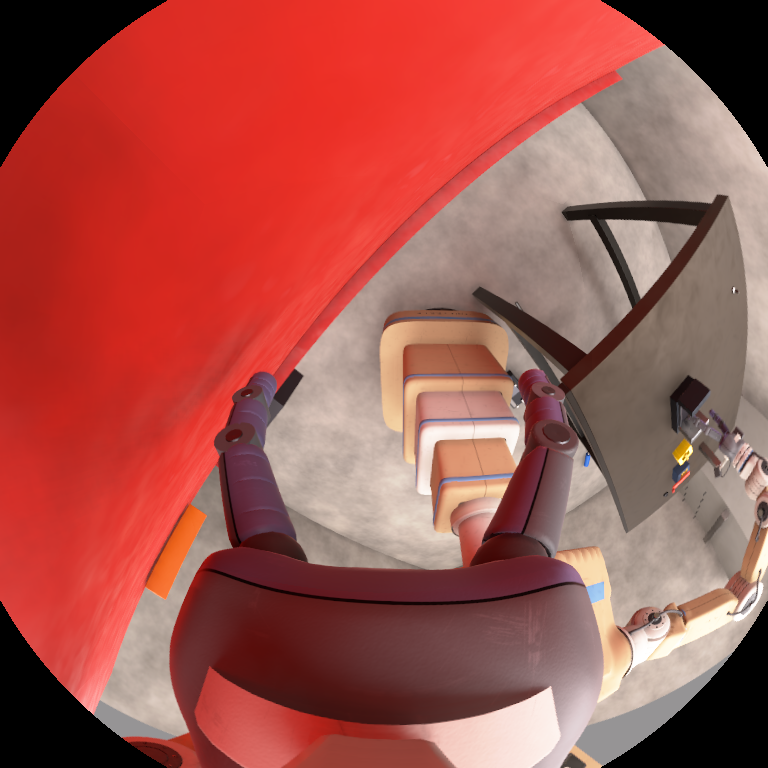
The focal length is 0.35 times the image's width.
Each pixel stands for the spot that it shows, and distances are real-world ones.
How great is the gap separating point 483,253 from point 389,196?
1006 mm

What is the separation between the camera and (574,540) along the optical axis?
5.241 feet

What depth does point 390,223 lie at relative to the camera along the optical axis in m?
0.272

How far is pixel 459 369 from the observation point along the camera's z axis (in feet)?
2.519

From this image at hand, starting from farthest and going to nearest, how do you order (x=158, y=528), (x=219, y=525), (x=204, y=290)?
(x=219, y=525) → (x=158, y=528) → (x=204, y=290)

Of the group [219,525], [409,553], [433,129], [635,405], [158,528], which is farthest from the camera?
[409,553]

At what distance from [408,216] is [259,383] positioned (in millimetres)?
398

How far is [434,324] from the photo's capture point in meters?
0.927

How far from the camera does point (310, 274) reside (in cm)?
14.6

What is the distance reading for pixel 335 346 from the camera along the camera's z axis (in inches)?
47.37

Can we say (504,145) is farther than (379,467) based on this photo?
No

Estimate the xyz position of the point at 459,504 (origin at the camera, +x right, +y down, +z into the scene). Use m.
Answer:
(0.159, 0.254, 0.505)

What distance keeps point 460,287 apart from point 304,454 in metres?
1.286

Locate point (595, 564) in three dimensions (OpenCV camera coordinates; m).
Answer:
(0.364, 0.311, 0.277)

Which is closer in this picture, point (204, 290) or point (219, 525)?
point (204, 290)

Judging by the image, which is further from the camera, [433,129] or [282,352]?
[282,352]

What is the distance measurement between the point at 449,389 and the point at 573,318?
0.879 metres

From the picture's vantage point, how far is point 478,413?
632 mm

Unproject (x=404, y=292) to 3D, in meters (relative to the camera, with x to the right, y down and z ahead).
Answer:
(0.086, -0.383, 1.066)

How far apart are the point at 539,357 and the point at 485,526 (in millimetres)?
746

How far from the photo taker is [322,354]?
122.6 centimetres

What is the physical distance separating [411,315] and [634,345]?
0.795m

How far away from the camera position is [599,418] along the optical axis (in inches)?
14.87
